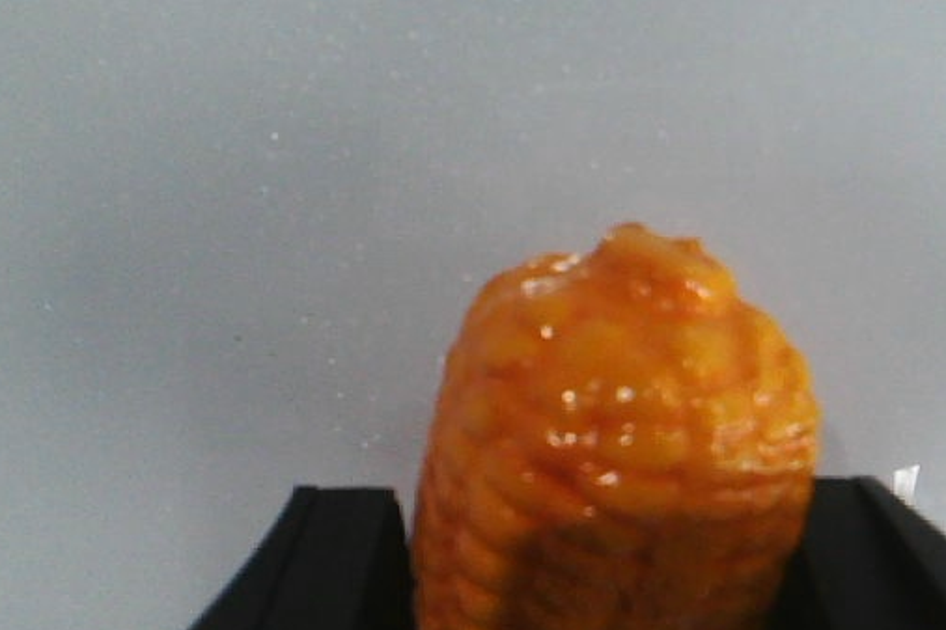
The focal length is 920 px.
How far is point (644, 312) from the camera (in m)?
0.092
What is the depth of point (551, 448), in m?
0.089
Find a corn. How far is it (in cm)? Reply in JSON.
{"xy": [616, 485], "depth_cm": 8.8}
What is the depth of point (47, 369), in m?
0.142
